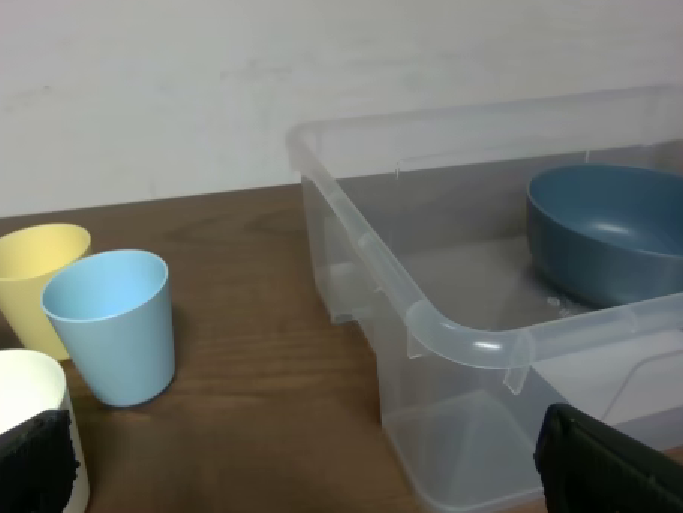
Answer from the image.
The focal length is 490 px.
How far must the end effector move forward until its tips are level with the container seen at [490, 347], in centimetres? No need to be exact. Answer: 6
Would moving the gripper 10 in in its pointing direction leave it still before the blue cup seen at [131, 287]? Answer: No.
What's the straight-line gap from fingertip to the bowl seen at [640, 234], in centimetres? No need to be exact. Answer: 44
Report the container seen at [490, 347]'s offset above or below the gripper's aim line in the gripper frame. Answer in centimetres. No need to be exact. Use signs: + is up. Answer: -3
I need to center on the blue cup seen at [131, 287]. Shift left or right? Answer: left
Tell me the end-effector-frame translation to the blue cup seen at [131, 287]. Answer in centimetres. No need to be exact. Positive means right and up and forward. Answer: -11, -9, 22
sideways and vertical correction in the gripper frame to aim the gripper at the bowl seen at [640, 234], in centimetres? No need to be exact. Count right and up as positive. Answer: 30, -9
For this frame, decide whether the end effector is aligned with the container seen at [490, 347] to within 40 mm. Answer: No.
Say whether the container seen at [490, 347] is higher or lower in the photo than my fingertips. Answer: Higher.
